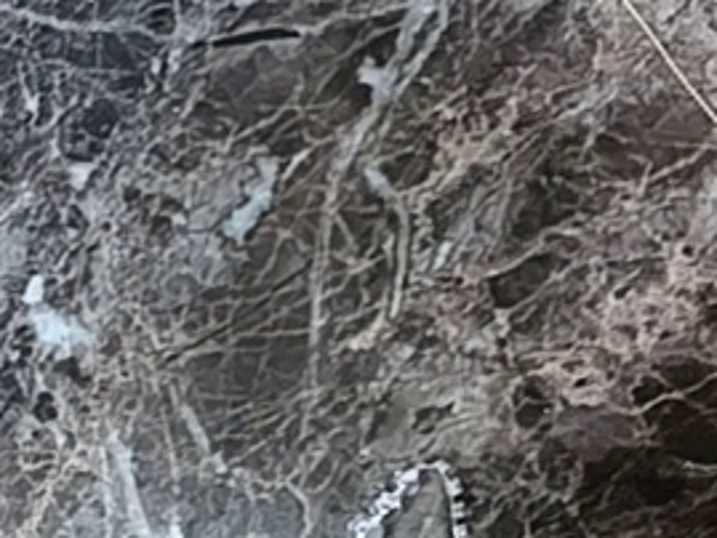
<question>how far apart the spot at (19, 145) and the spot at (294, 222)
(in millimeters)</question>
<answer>64 millimeters.</answer>
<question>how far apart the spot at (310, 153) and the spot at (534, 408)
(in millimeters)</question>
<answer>58 millimeters.</answer>
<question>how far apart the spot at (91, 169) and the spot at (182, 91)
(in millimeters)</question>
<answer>24 millimeters.</answer>
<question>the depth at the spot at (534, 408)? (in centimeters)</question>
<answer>14.3 centimeters.</answer>
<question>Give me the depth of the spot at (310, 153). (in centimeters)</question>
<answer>15.9 centimeters.</answer>
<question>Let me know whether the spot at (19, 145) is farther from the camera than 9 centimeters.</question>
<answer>Yes.</answer>
